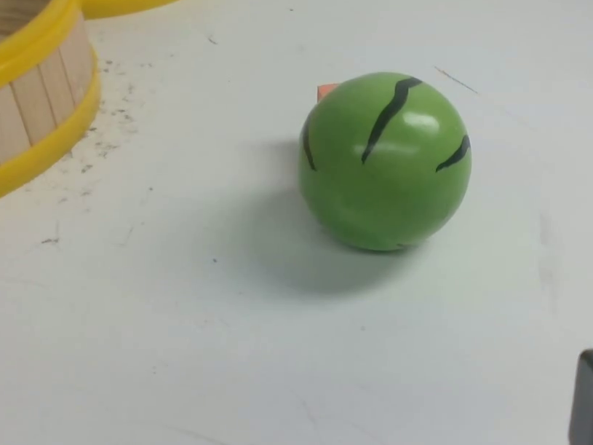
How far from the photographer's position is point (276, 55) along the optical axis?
0.43m

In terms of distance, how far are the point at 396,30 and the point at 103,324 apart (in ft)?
0.98

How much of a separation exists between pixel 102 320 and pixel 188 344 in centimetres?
3.7

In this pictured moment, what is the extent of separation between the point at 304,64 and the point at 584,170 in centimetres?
18.5

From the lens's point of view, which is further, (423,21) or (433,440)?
(423,21)

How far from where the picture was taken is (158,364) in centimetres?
25.4

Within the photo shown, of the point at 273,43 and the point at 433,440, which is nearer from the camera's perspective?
the point at 433,440

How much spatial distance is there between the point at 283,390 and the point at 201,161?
5.82 inches

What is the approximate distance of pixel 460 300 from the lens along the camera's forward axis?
0.28 m

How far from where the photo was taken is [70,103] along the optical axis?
0.35m

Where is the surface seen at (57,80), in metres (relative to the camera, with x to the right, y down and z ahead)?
(-0.116, -0.069, 0.337)

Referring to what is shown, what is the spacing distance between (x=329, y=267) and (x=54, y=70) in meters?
0.17

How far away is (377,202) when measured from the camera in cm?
25.5

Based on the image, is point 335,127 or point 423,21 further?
point 423,21

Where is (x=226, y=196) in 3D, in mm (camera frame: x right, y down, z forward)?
(-34, -13, 328)

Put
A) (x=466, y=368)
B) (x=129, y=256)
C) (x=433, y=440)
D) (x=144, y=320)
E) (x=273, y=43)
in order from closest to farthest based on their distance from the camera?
(x=433, y=440) → (x=466, y=368) → (x=144, y=320) → (x=129, y=256) → (x=273, y=43)

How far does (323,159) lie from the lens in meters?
0.26

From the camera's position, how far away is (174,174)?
34.1 cm

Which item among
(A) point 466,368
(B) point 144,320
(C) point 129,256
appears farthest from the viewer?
(C) point 129,256

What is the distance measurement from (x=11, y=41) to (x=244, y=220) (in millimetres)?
128

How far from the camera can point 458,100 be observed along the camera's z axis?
0.39 metres

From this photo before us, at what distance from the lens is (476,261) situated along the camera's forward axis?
0.29 metres

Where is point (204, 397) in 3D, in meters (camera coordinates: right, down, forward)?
(-0.033, 0.064, 0.243)
